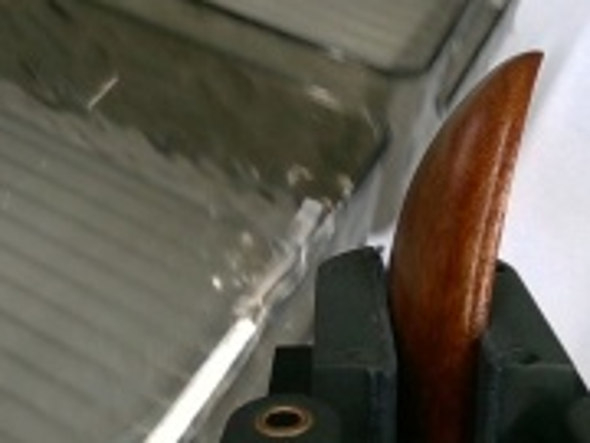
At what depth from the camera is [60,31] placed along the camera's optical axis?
0.235m

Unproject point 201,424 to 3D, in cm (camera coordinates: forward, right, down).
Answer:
(21.1, -2.8, 6.1)

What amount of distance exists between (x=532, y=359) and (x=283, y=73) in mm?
139

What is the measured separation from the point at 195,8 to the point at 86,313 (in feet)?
0.335

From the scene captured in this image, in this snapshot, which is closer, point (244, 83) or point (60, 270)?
point (244, 83)

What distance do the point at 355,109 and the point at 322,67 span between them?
15mm

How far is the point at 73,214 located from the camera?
258 mm

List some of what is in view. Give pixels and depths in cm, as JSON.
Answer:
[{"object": "wooden spoon", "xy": [450, 221], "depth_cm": 8.2}]

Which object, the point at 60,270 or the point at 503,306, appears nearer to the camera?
the point at 503,306

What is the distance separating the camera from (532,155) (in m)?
0.282

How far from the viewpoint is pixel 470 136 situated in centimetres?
8.5

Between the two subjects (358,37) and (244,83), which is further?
(358,37)

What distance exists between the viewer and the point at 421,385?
3.13 inches

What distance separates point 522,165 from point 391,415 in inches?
8.80

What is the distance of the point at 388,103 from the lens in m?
0.192

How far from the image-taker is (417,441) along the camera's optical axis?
0.079 m

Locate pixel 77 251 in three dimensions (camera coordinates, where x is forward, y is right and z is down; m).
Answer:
(0.249, -0.074, 0.010)

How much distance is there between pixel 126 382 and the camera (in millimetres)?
220
